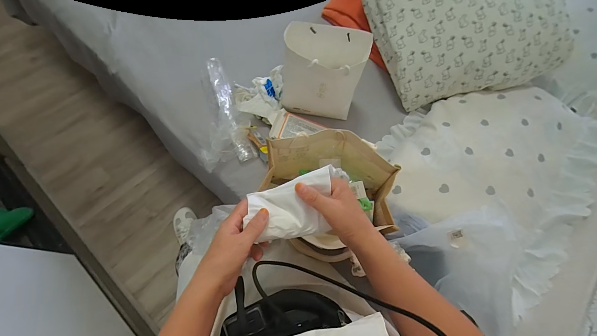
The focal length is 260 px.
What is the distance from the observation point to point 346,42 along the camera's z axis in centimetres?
66.0

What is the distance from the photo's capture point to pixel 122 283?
3.236 feet

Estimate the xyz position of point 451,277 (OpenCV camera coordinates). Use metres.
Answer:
(0.274, 0.196, 0.467)

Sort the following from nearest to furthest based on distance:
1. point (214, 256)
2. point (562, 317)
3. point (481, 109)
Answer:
point (214, 256) → point (562, 317) → point (481, 109)

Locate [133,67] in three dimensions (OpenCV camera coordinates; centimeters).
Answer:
(-51.7, -31.4, 81.3)

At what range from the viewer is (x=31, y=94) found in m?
1.293

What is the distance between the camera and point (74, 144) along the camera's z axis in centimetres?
118.3

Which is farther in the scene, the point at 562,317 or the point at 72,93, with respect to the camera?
the point at 72,93

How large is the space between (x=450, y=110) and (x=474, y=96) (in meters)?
0.088

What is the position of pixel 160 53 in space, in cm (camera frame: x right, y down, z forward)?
(-44.1, -36.7, 83.2)

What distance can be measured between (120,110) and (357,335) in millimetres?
1449

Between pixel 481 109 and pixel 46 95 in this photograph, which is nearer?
pixel 481 109

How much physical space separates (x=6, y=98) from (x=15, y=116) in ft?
0.470

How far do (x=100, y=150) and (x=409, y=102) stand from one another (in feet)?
4.248

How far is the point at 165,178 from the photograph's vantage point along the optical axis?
1129mm

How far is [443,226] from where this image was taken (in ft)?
1.607

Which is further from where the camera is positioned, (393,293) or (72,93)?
(72,93)

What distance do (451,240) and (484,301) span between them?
11.3cm

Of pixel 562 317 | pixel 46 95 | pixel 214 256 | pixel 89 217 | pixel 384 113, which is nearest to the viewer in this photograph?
pixel 214 256

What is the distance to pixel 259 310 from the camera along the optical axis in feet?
1.153

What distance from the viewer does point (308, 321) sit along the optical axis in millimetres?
375

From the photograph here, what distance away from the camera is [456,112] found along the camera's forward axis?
2.332ft

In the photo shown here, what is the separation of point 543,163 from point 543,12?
38.6 cm
